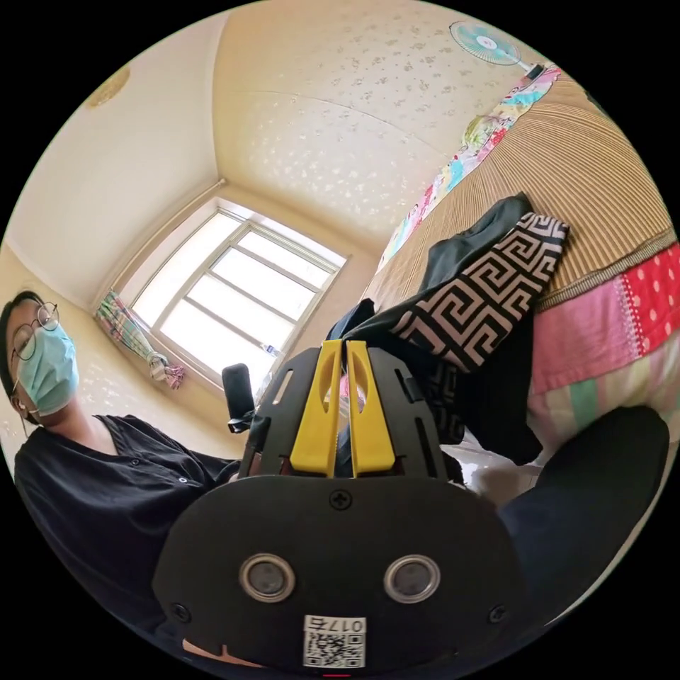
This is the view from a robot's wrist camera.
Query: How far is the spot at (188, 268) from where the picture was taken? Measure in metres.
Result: 1.765m
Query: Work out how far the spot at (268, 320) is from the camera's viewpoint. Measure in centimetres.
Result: 186.2cm
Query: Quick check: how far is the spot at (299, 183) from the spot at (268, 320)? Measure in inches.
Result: 59.0in
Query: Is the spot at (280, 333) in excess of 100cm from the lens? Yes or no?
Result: yes
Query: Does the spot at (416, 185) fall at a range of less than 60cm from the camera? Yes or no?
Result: no
